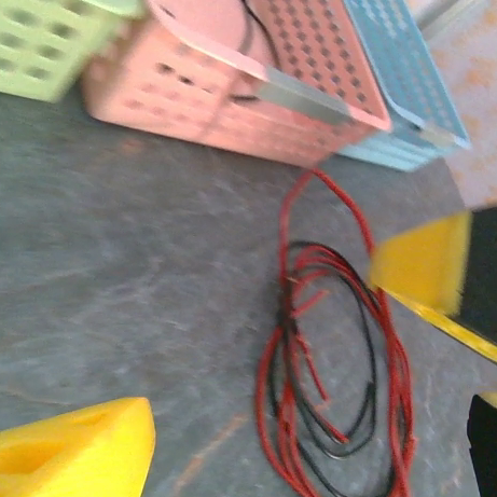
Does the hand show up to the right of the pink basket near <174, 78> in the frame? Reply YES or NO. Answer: YES
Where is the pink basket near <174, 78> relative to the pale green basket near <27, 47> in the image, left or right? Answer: right
